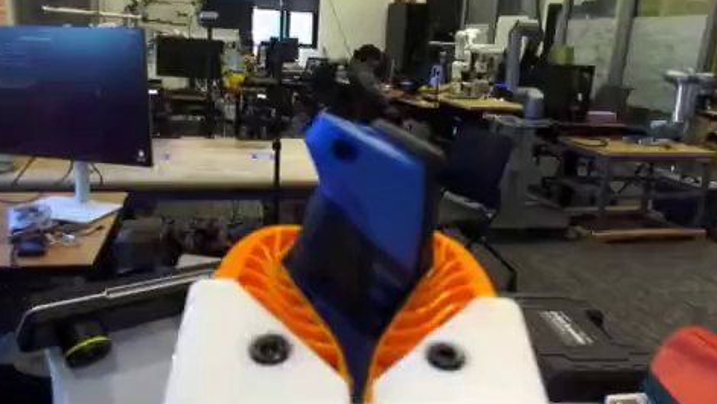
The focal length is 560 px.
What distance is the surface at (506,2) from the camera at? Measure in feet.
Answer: approximately 21.1 feet
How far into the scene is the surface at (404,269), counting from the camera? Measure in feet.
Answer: approximately 0.5 feet
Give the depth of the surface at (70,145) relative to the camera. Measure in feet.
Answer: approximately 5.1 feet
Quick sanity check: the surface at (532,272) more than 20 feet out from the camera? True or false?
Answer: false
